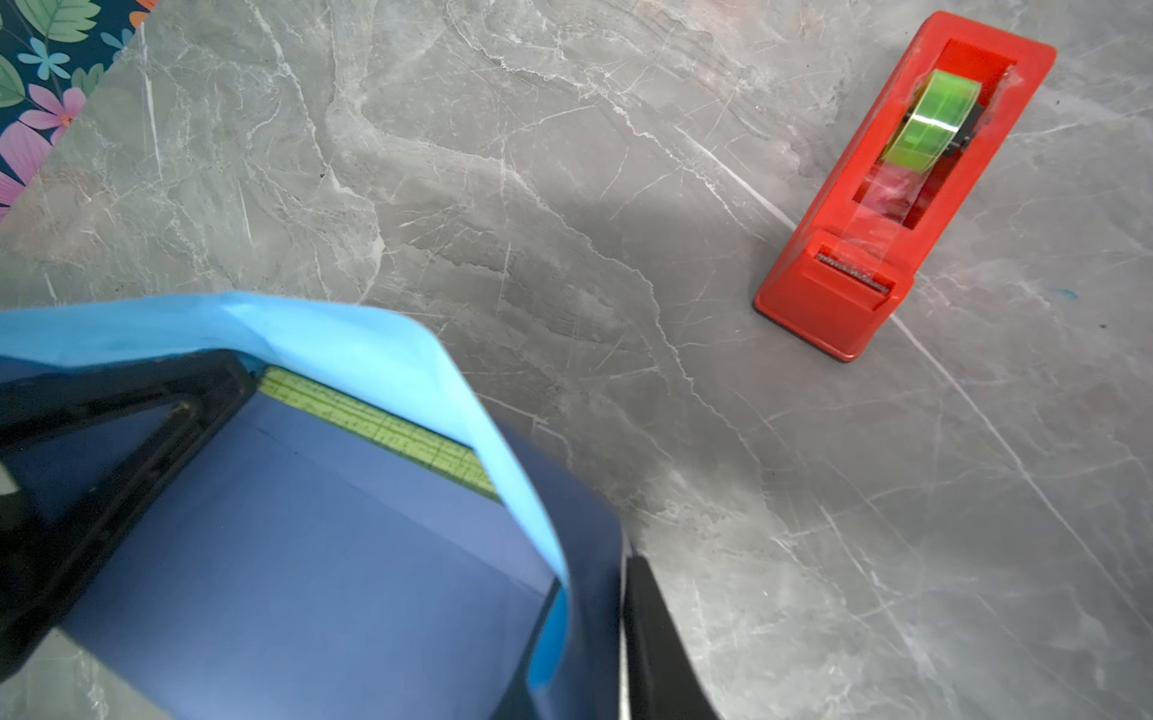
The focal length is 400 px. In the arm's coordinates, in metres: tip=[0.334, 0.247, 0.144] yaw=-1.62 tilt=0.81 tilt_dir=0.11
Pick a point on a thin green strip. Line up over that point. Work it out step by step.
Thin green strip: at (375, 429)
Spot straight below the gripper: (599, 577)
Offset right in the image ~ -0.067 m
Offset up in the image ~ 0.034 m
Image right, in the arm's axes = (cos(yaw), sin(yaw)) = (cos(-1.62), sin(-1.62)) = (-0.049, -0.999)
Image up, in the arm's axes = (-sin(yaw), cos(yaw)) = (0.999, -0.049)
Move = offset right * image right + offset up * image up = -0.067 * (-0.049, -0.999) + 0.034 * (0.999, -0.049) = (0.037, 0.065) m
Goal = tip + move = (0.334, 0.247) + (0.037, 0.065) = (0.371, 0.312) m
Length of the move = sqrt(0.037**2 + 0.065**2) = 0.075 m
Lined up before the move (within 0.02 m)? 0.075 >= 0.02, so no
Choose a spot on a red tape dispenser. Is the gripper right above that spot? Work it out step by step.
Red tape dispenser: at (898, 187)
Spot straight below the gripper: (599, 577)
Offset right in the image ~ 0.131 m
Offset up in the image ~ 0.146 m
Image right, in the arm's axes = (cos(yaw), sin(yaw)) = (cos(-1.62), sin(-1.62)) = (-0.049, -0.999)
Image up, in the arm's axes = (-sin(yaw), cos(yaw)) = (0.999, -0.049)
Move = offset right * image right + offset up * image up = 0.131 * (-0.049, -0.999) + 0.146 * (0.999, -0.049) = (0.139, -0.138) m
Goal = tip + move = (0.334, 0.247) + (0.139, -0.138) = (0.473, 0.109) m
Length of the move = sqrt(0.139**2 + (-0.138)**2) = 0.196 m
Lined up (within 0.02 m)? 0.196 >= 0.02, so no
